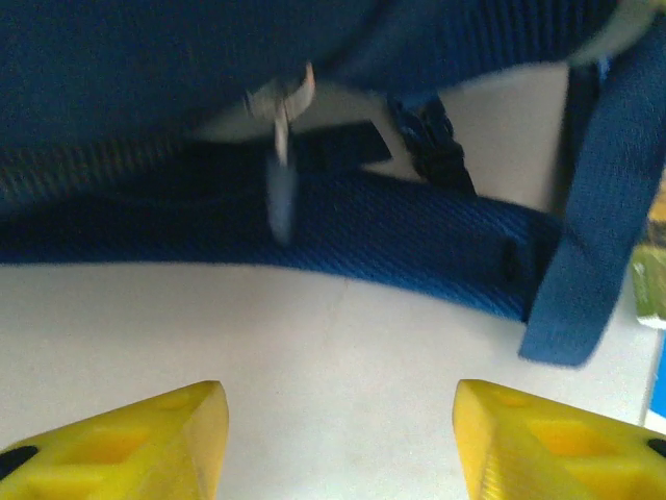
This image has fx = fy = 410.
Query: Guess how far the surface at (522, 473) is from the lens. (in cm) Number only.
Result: 6.1
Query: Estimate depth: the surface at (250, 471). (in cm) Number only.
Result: 16.9
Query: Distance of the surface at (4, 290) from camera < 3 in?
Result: no
